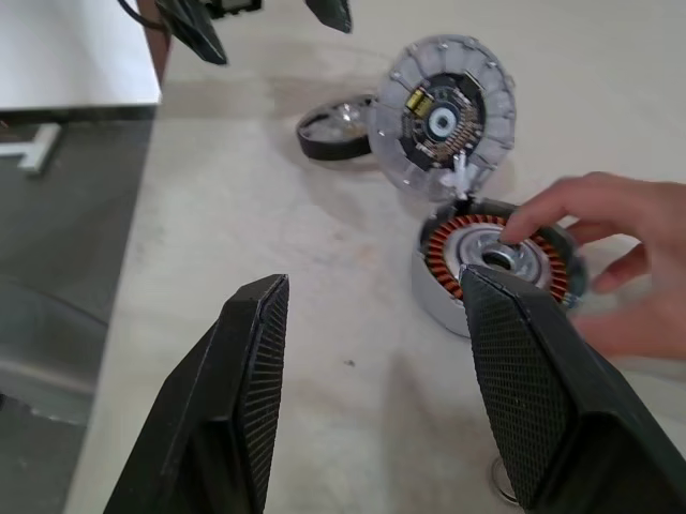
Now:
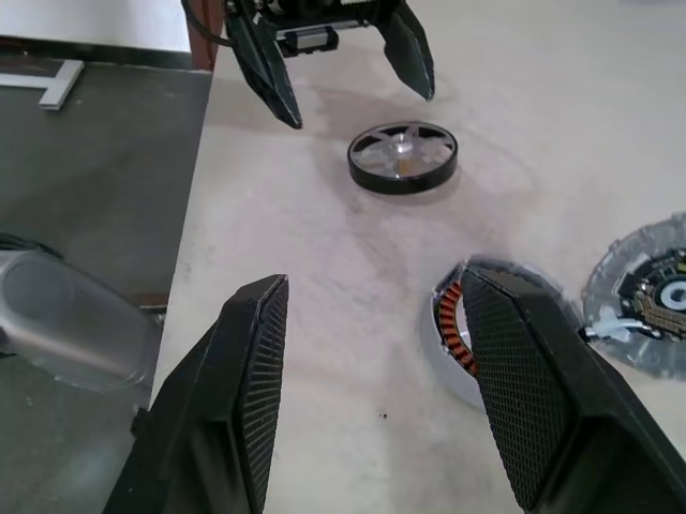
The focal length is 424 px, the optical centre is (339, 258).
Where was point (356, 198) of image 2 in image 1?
[309, 170]
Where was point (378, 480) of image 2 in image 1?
[351, 426]
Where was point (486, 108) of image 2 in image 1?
hidden
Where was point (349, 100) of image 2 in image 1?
[298, 88]
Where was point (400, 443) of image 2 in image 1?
[371, 388]
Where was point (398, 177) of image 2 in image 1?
[346, 140]
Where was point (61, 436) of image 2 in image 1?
[64, 496]
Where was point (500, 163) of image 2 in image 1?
hidden
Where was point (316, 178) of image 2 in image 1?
[269, 158]
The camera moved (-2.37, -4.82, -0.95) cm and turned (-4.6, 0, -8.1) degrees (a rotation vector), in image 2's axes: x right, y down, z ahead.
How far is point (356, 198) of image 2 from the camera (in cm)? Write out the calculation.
Match in image 1: (309, 170)
Lens distortion: small
Without the rotation = (309, 170) rotated by (4.6, 0, 8.1) degrees = (324, 130)
Parallax in y = 130 - 198 = -68 px
Pixels from centre = 130 - 258 = -128 px
Depth = (focal length * move down - pixels from centre * move ahead) / parallax = (424 * (-4.82) - (-128) * (-0.95)) / (-68) = (-2043.68 - 121.6) / (-68) = -2165.28 / (-68) = 31.8 cm
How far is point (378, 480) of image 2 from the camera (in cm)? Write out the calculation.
Match in image 1: (351, 426)
Lens distortion: small
Without the rotation = (351, 426) rotated by (4.6, 0, 8.1) degrees = (330, 388)
Parallax in y = 388 - 480 = -92 px
Pixels from centre = 388 - 258 = 130 px
Depth = (focal length * move down - pixels from centre * move ahead) / parallax = (424 * (-4.82) - 130 * (-0.95)) / (-92) = (-2043.68 - (-123.5)) / (-92) = -1920.18 / (-92) = 20.9 cm
